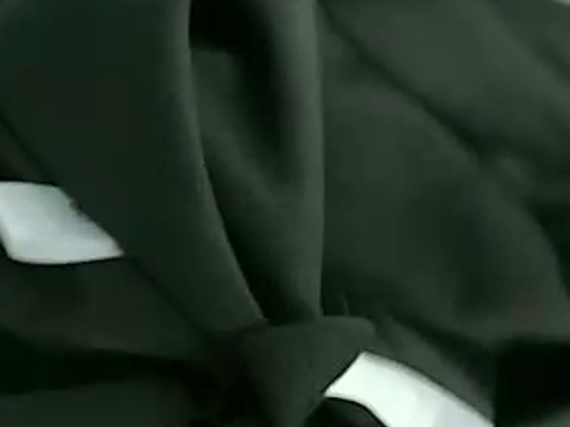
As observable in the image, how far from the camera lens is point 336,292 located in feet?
0.712

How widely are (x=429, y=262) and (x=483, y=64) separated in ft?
0.171

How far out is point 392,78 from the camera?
216 mm

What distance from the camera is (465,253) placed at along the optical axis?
209mm

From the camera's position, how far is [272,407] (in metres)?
0.128

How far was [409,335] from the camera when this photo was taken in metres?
0.218

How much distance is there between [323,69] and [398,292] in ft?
0.193

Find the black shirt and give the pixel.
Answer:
[268,171]

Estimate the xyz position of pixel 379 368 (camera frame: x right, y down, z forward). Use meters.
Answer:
(0.028, 0.045, 0.241)

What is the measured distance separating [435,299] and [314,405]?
8.7cm

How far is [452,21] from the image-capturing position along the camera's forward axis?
0.215 meters

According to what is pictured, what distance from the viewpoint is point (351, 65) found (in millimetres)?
216

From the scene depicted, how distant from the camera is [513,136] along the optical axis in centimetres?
22.0

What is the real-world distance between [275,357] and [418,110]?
0.336ft

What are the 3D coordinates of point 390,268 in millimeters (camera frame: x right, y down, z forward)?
(27, 14, 210)
